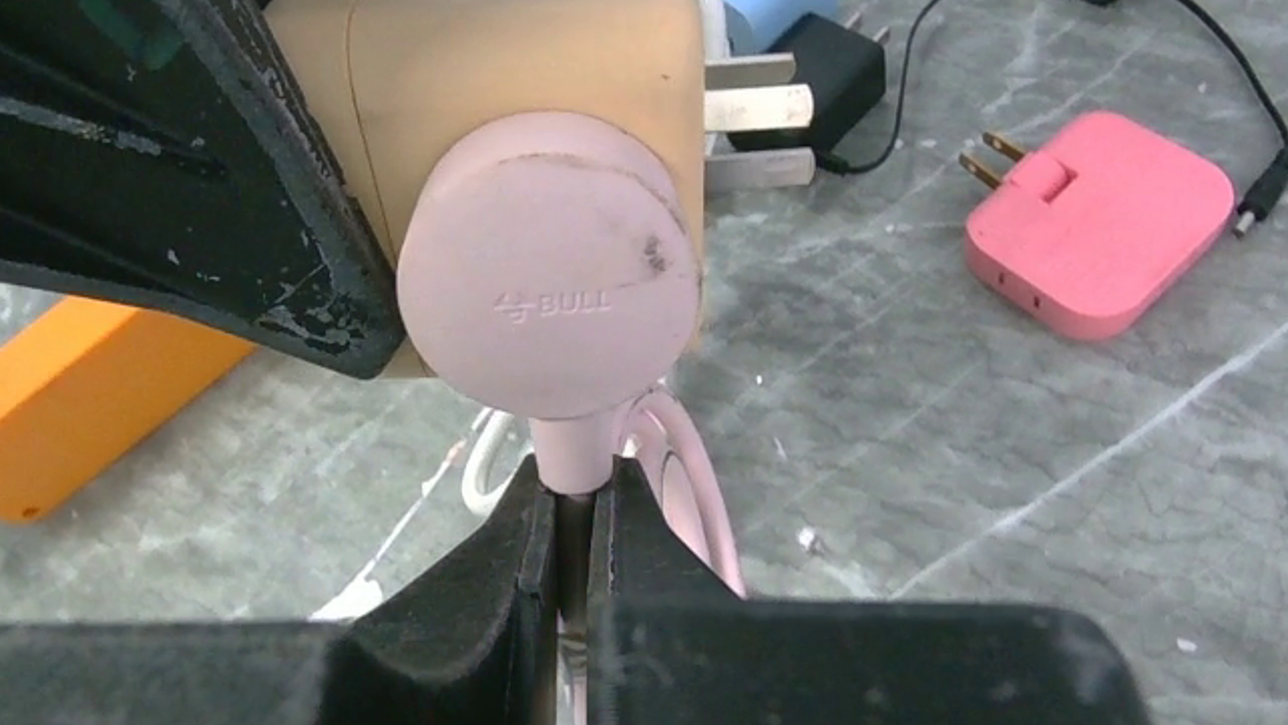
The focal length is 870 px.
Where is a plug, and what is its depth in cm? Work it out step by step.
Pixel: (1092, 225)
Opposite edges: (1019, 306), (1136, 125)
Size in pixels = √((1136 - 1019)² + (306 - 125)²) = 216 px
Physical size ≈ 6.8 cm
Depth = focal length · physical size / size in pixels = 870 · 6.8 / 216 = 27.4 cm
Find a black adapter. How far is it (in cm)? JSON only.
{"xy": [838, 55], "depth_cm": 29.8}
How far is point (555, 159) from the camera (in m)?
0.09
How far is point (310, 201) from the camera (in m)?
0.10
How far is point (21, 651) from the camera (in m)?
0.03
